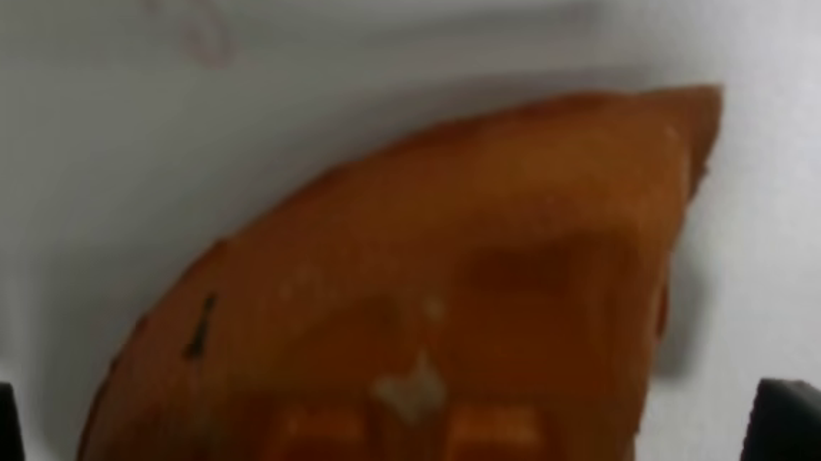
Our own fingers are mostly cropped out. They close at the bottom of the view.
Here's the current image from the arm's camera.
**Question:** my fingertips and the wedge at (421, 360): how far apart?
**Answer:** about 0.027 metres

